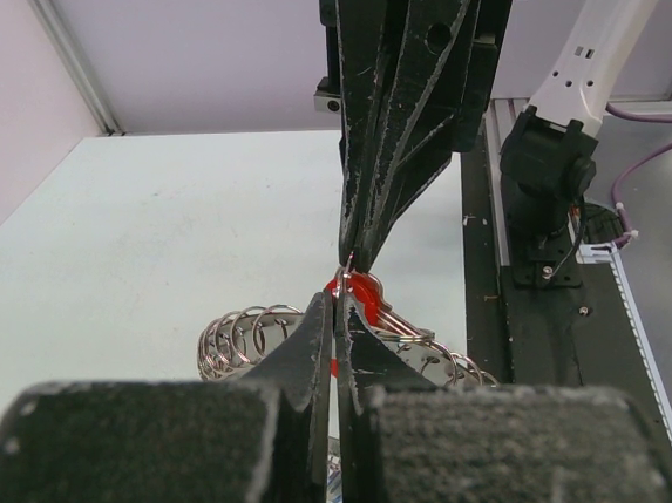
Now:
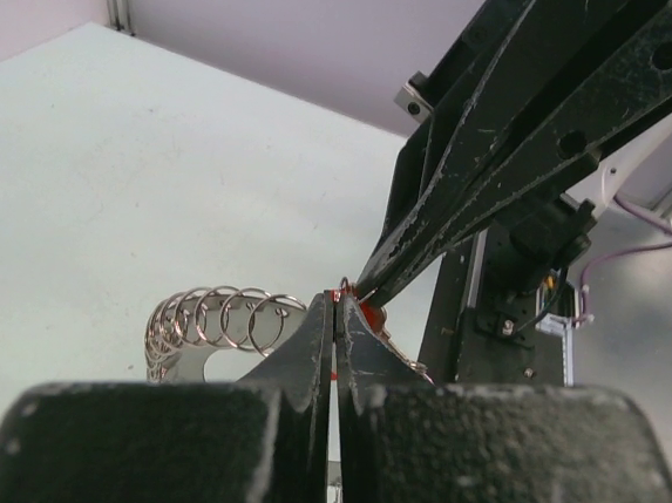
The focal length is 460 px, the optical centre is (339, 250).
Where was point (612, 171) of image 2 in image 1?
[589, 84]
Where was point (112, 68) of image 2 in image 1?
[113, 171]
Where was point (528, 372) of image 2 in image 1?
[583, 310]
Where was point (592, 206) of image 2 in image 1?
[580, 125]
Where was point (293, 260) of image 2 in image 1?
[320, 282]
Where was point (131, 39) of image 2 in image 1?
[123, 138]
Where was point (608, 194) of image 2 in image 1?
[593, 108]
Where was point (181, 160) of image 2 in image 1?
[194, 228]
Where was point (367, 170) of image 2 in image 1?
hidden
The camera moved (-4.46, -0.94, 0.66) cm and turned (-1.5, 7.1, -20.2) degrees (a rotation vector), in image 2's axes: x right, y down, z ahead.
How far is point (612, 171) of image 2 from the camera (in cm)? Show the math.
In image 1: (589, 84)
Lens distortion: small
Corrected for the turn = (589, 84) rotated by (1.5, -7.1, 20.2) degrees = (562, 163)
Disparity in x = 562 - 612 = -50 px
Pixels from centre = 562 - 339 = 223 px
Depth = (focal length × move right - pixels from centre × move ahead) / disparity = (460 × (-4.46) - 223 × 0.66) / (-50) = (-2051.6 - 147.18) / (-50) = -2198.78 / (-50) = 44.0 cm
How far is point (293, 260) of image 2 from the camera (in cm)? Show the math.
In image 1: (320, 282)
Lens distortion: small
Corrected for the turn = (320, 282) rotated by (1.5, -7.1, 20.2) degrees = (256, 252)
Disparity in x = 256 - 293 = -37 px
Pixels from centre = 256 - 339 = -83 px
Depth = (focal length × move right - pixels from centre × move ahead) / disparity = (460 × (-4.46) - (-83) × 0.66) / (-37) = (-2051.6 - (-54.78)) / (-37) = -1996.82 / (-37) = 54.0 cm
